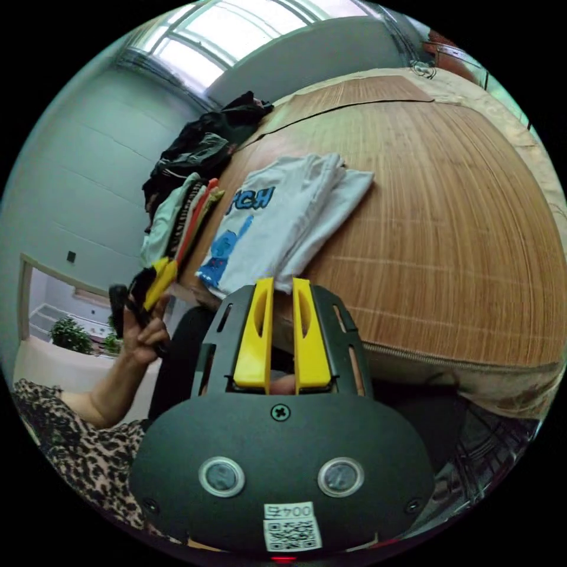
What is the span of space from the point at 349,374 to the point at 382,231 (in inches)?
9.30

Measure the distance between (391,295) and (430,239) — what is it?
0.343 ft

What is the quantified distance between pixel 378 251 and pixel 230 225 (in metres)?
0.401

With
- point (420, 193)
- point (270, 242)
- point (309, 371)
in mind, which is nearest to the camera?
point (309, 371)

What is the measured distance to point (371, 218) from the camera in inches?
9.28

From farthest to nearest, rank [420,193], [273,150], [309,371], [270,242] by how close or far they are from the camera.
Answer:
[273,150], [270,242], [420,193], [309,371]

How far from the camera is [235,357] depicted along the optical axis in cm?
6.8

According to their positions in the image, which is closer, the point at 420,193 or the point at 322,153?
the point at 420,193

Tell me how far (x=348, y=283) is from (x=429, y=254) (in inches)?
4.99

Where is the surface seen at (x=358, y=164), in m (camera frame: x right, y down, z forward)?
(0.157, -0.268, 0.275)

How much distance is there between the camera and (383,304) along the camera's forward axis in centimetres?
19.6

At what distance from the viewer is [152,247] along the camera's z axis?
1.929 ft

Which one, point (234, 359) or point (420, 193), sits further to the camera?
point (420, 193)

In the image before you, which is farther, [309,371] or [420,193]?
[420,193]

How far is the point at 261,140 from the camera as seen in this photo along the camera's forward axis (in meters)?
0.640

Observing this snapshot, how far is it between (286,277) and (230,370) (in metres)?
0.209

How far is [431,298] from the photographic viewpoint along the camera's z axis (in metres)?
0.160

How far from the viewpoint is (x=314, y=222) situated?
0.259 m

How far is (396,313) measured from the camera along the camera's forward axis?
18.2 cm

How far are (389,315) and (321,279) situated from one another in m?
0.116

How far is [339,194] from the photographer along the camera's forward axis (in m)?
0.263

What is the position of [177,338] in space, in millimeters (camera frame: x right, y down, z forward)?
(-331, 151, 424)

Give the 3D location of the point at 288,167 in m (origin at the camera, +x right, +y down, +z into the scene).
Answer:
(0.006, -0.332, 0.381)
